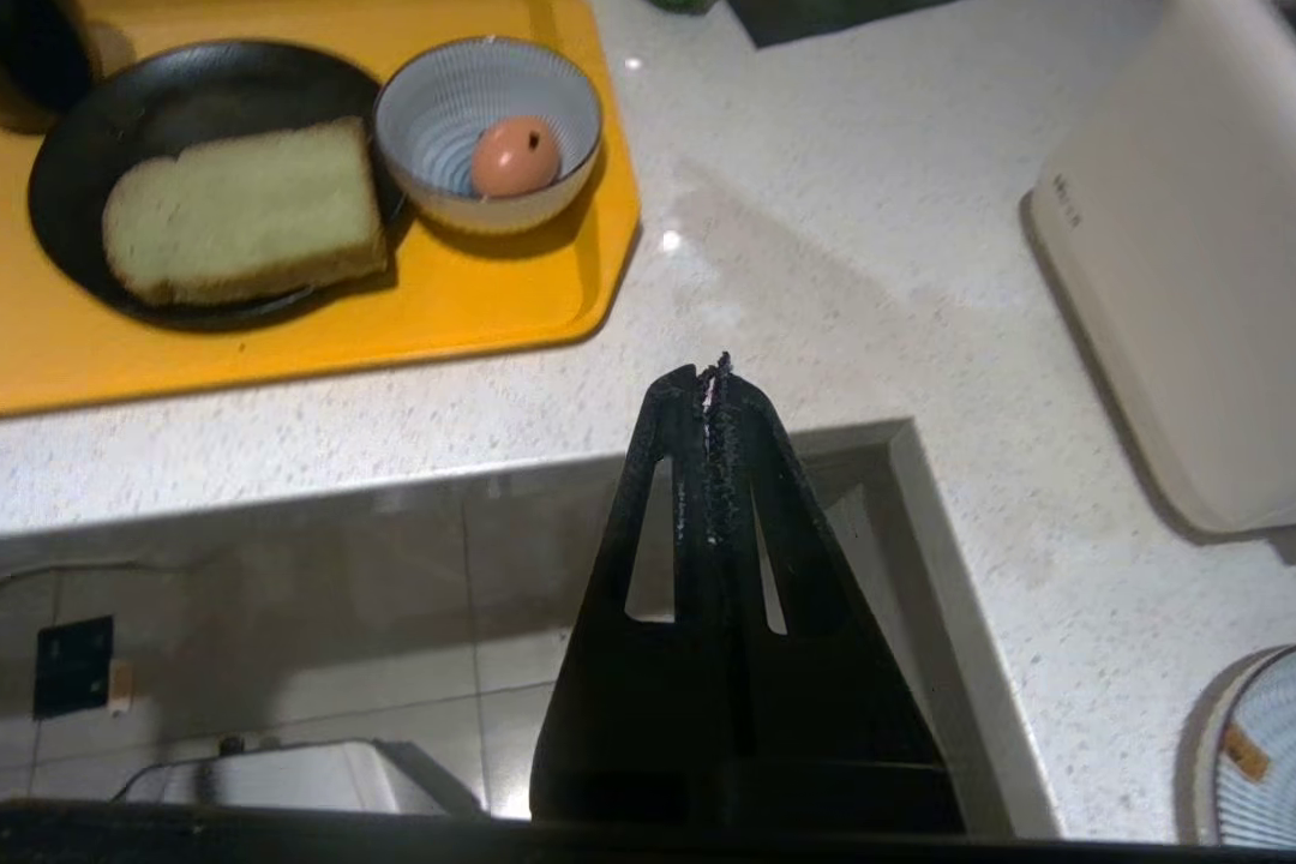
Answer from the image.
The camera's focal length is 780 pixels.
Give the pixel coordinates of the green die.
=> not in this picture
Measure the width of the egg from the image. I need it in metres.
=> 0.046
